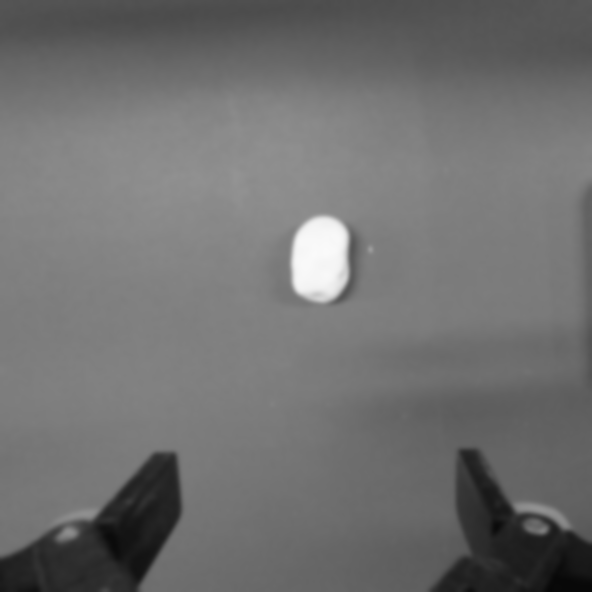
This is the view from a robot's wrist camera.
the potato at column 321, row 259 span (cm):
9.4
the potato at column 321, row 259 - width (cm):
6.2
